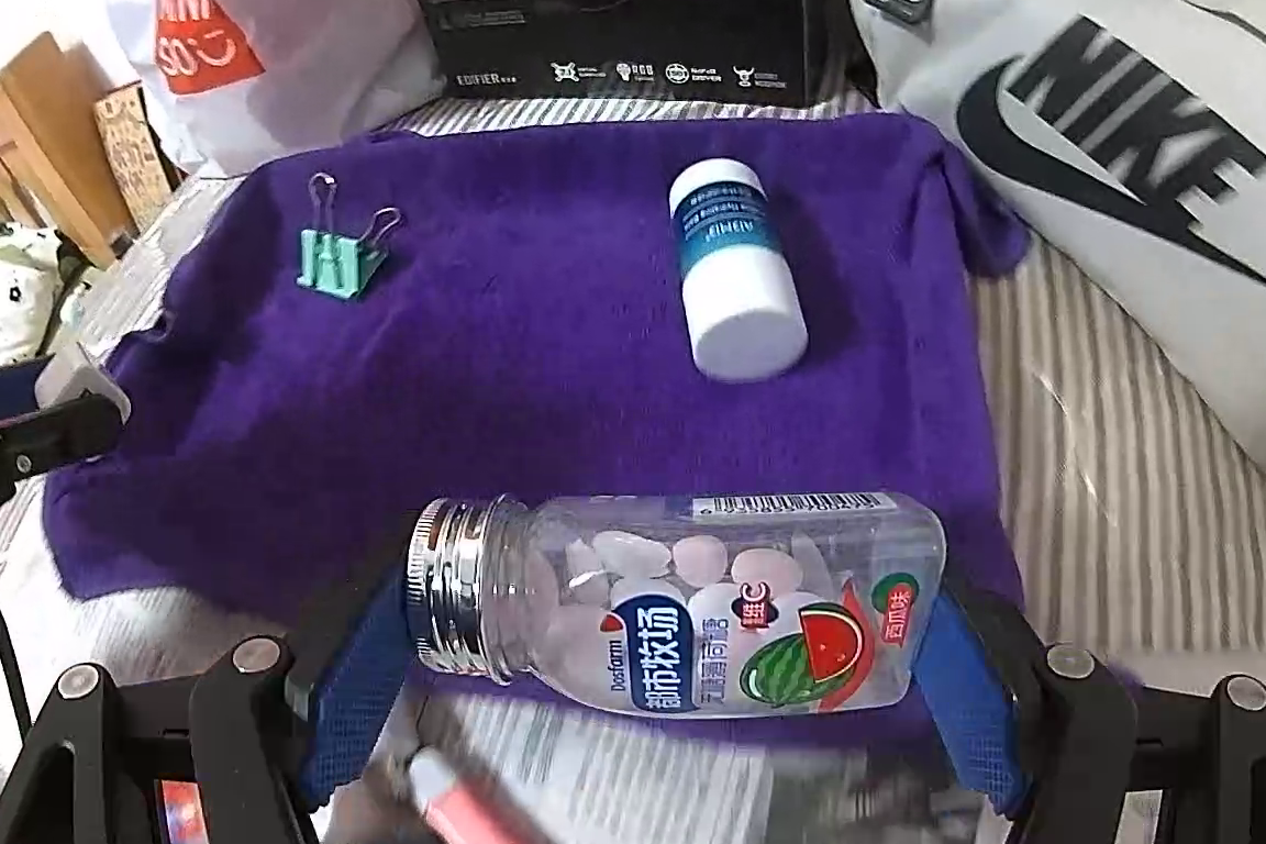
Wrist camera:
- If you widened the canvas to add room next to the small blue-and-white bottle @ (736, 280) on the side away from the teal binder clip, which edge would you extend, right or left?
- Right
- In a horizontally flipped copy of this photo, which side of the small blue-and-white bottle @ (736, 280) would the teal binder clip be on: right or left?
- Right
